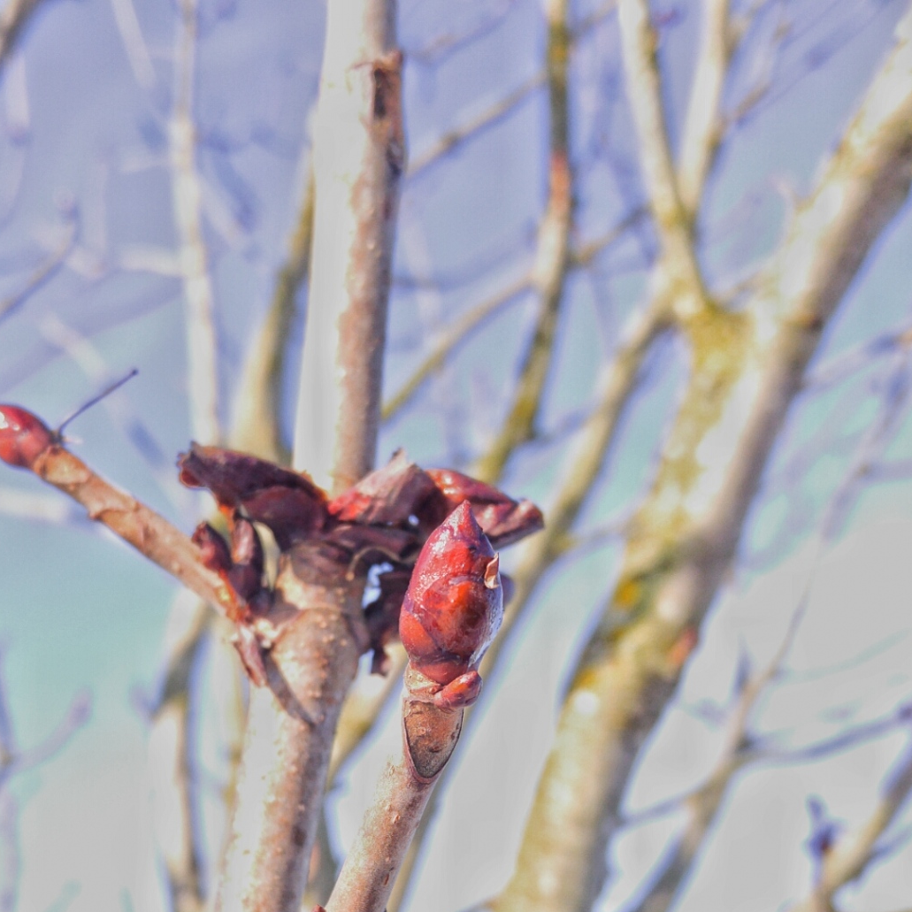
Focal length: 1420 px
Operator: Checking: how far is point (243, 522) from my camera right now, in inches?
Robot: It's about 8.4 in away.
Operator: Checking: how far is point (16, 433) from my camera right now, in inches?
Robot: It's about 8.4 in away.
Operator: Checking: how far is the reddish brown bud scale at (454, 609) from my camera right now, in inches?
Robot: It's about 6.3 in away.
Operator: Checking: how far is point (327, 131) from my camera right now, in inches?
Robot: It's about 9.5 in away.
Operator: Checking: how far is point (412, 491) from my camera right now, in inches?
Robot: It's about 8.3 in away.
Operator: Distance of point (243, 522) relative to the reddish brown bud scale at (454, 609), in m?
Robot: Best guess: 0.063 m.
